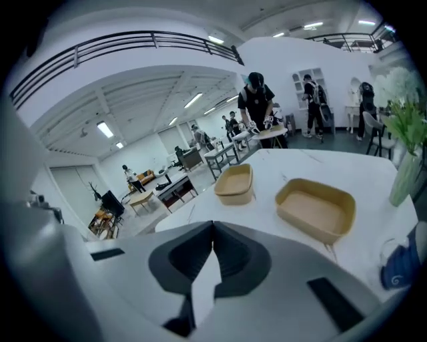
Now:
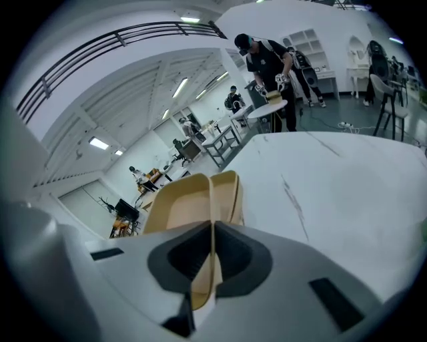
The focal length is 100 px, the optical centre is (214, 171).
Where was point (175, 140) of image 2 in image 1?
[177, 147]
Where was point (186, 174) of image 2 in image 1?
[185, 179]
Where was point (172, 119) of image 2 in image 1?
[178, 127]
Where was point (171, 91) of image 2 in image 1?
[184, 102]
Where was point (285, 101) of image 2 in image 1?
[286, 129]
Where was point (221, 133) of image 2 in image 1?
[223, 148]
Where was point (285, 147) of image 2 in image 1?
[282, 157]
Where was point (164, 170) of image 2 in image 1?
[159, 174]
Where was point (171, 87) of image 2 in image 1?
[185, 98]
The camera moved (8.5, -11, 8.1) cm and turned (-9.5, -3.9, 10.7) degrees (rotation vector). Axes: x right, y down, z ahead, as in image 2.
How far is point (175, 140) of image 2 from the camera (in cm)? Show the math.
Match in image 1: (177, 147)
Lens distortion: small
Without the rotation = (177, 147) rotated by (9.5, 3.9, -10.7) degrees = (178, 137)
Shift in x = 178 - 175 = 3 px, too small to triangulate
Depth by eye: about 391.6 cm
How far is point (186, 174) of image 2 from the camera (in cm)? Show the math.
Match in image 1: (185, 179)
Lens distortion: small
Without the rotation = (185, 179) rotated by (9.5, 3.9, -10.7) degrees = (193, 167)
Shift in x = 193 - 186 = 7 px, too small to triangulate
Depth by eye: about 159.8 cm
